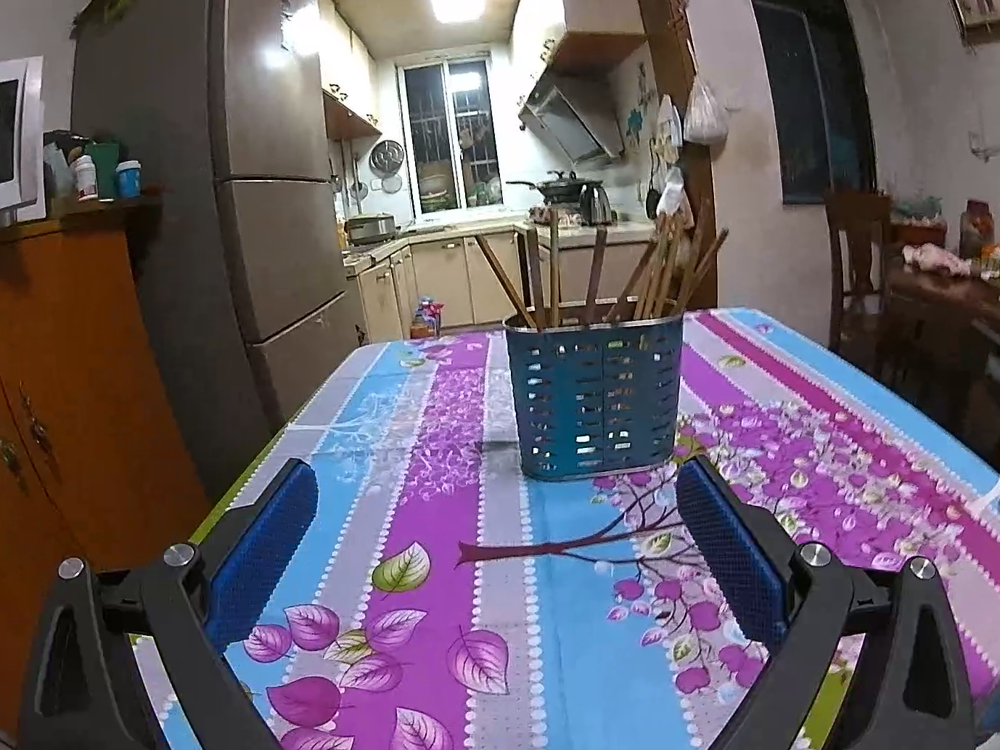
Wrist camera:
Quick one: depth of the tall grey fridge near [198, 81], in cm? 69.5 cm.
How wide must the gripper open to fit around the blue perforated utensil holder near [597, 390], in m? 0.143 m.
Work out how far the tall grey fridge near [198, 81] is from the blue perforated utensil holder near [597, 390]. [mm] 984 mm.
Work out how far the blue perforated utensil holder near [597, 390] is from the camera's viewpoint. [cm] 35.2 cm.
